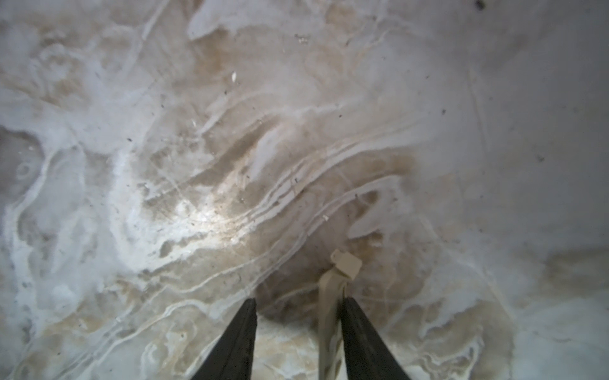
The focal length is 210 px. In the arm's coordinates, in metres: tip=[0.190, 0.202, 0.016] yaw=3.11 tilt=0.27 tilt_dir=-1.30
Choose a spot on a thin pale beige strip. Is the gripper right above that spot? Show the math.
Thin pale beige strip: pixel (329, 296)
Spot straight below the gripper: (298, 302)
Offset right in the picture ≈ 0.014 m
Offset up in the picture ≈ 0.006 m
Picture right, in the arm's axes = (cos(yaw), sin(yaw)) = (cos(3.11), sin(3.11)) = (-1.000, 0.032)
Picture up, in the arm's axes = (-sin(yaw), cos(yaw)) = (-0.032, -1.000)
Move = offset right × picture right + offset up × picture up = 0.014 × (-1.000, 0.032) + 0.006 × (-0.032, -1.000) = (-0.014, -0.006) m
Goal = tip + move = (0.190, 0.202) + (-0.014, -0.006) = (0.176, 0.196) m
Length of the move = √((-0.014)² + (-0.006)²) = 0.015 m
Lined up (within 0.02 m)? 0.015 < 0.02, so yes
